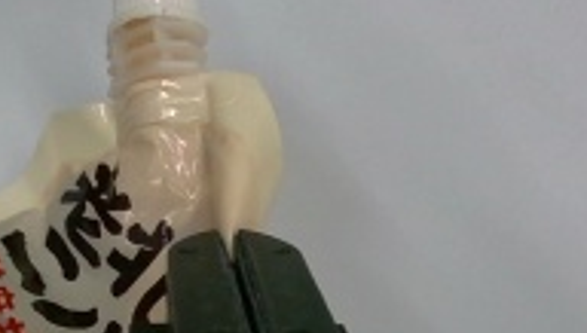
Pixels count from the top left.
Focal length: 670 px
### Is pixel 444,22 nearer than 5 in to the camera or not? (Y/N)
N.

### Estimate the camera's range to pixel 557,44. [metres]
Roughly 0.23 m.

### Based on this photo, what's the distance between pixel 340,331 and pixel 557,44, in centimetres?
The distance is about 17 cm.

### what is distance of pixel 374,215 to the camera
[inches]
About 7 in.

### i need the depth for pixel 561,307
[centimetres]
Estimated at 18 cm.

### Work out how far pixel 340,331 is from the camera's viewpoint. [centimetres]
About 8 cm.

